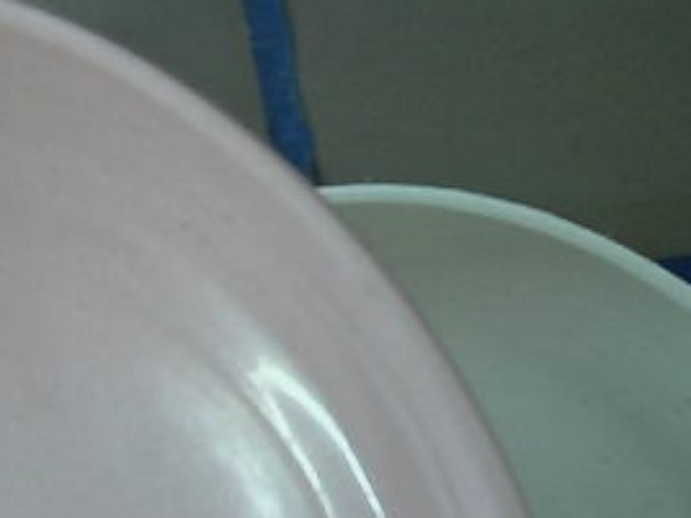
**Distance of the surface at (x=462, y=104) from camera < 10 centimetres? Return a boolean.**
false

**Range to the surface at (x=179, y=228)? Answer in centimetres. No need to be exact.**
The depth is 16 centimetres.

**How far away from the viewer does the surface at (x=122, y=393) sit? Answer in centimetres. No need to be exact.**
Around 18 centimetres.

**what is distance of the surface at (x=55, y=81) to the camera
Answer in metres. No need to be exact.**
It's roughly 0.16 metres from the lens.

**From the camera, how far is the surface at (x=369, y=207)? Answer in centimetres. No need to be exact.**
21 centimetres or so.

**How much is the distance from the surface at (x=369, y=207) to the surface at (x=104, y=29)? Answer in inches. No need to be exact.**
roughly 3 inches

